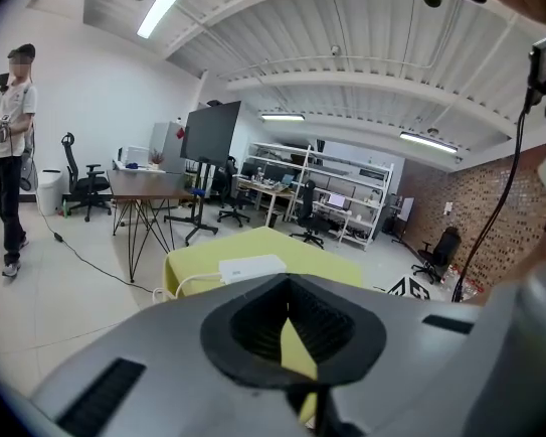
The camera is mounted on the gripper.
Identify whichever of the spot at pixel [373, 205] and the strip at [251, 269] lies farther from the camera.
spot at pixel [373, 205]
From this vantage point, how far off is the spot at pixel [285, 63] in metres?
1.75
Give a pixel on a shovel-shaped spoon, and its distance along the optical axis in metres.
Shovel-shaped spoon not found
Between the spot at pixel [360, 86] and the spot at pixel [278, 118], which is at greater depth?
spot at pixel [278, 118]
